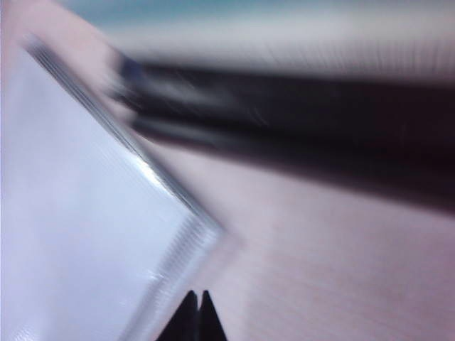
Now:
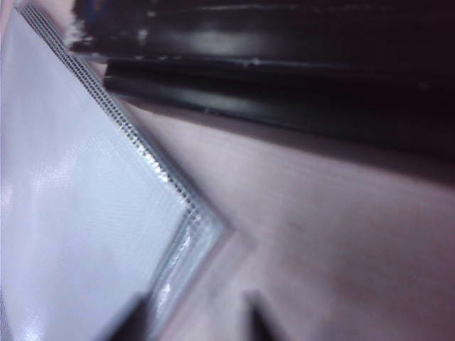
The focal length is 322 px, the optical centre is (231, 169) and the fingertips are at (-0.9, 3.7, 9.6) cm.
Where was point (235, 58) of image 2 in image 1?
[249, 117]
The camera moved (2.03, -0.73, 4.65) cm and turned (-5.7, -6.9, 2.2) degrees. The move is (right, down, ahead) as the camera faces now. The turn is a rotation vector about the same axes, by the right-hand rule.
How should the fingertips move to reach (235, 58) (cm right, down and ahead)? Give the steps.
Same point in image 1: (249, 117)
Lens distortion: small
Corrected for the turn = (249, 117) rotated by (5.7, 6.9, -2.2) degrees = (286, 81)
Parallax in x = 286 − 235 = 51 px
Pixels from centre = 286 − 231 = 55 px
Depth = (focal length × move right − pixels from centre × move ahead) / parallax = (322 × 2.03 − 55 × 4.65) / 51 = (653.66 − 255.75) / 51 = 397.91 / 51 = 7.8 cm
Right of the camera = (x − centre x) × depth / focal length = (235 − 231) × 7.8 / 322 = 0.1 cm
Down from the camera = (y − centre y) × depth / focal length = (58 − 169) × 7.8 / 322 = -2.7 cm
From the fingertips = (right, down, depth) − fingertips = (0.1, -2.7, 7.8) − (-0.9, 3.7, 9.6) = (1.0, -6.4, -1.8) cm
Between the fingers? no
